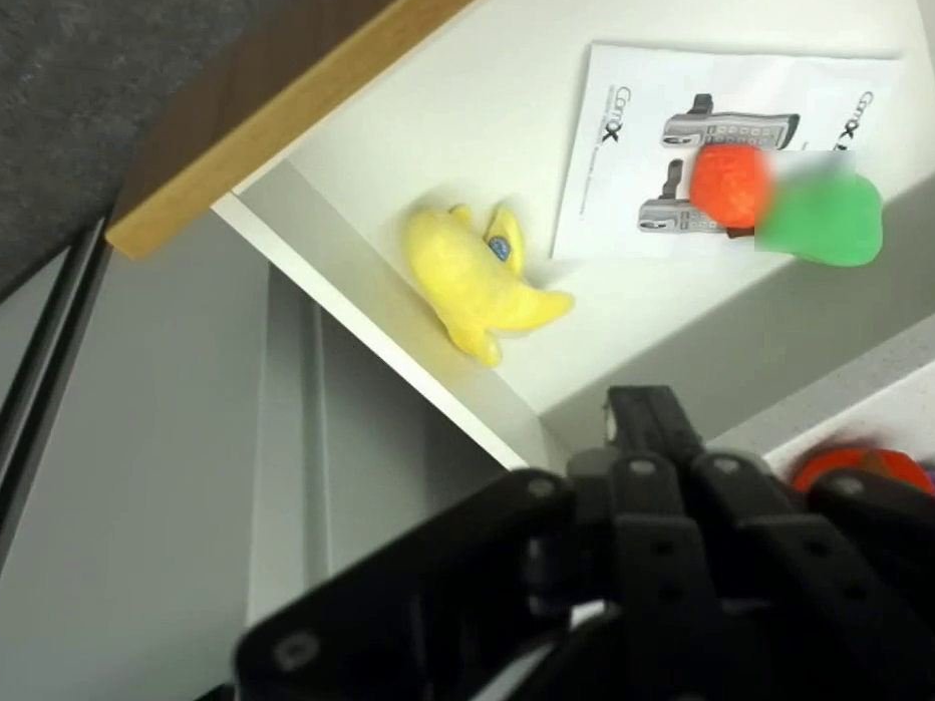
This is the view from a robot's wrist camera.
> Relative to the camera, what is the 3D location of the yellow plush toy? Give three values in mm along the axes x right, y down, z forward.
-21, -39, 477
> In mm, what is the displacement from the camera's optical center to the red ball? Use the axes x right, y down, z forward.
151, -103, 486
